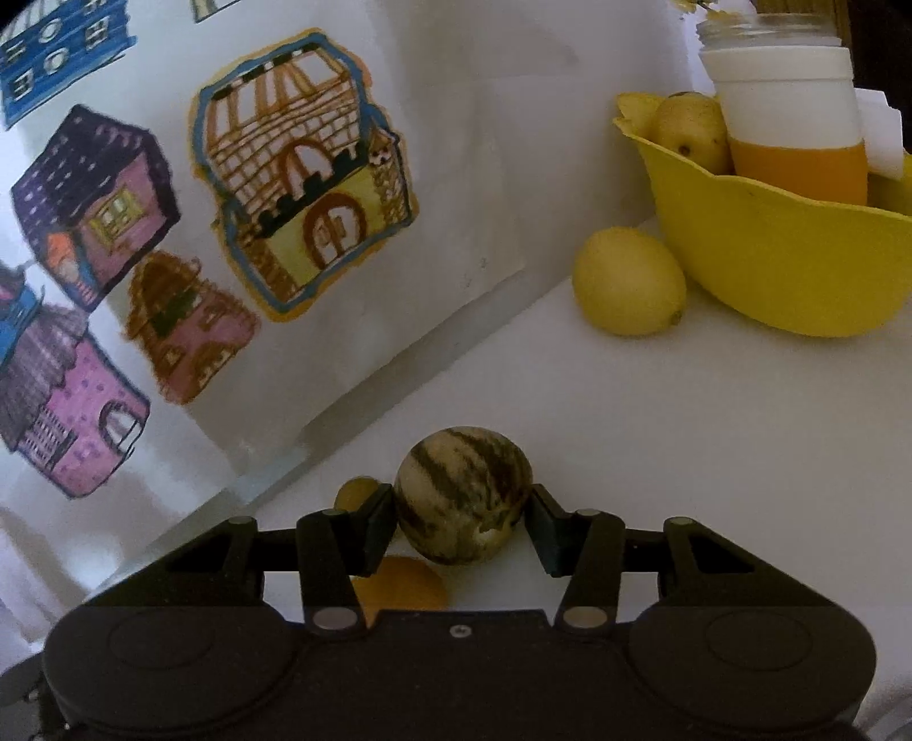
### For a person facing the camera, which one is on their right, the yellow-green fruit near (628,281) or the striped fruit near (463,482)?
the striped fruit

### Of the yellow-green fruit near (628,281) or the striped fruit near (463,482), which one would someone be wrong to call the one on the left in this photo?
the yellow-green fruit

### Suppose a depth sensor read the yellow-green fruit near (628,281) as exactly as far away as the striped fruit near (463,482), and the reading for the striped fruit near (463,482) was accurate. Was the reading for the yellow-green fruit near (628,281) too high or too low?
too low

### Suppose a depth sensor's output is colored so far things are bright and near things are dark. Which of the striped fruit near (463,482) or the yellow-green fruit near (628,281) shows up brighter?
the yellow-green fruit

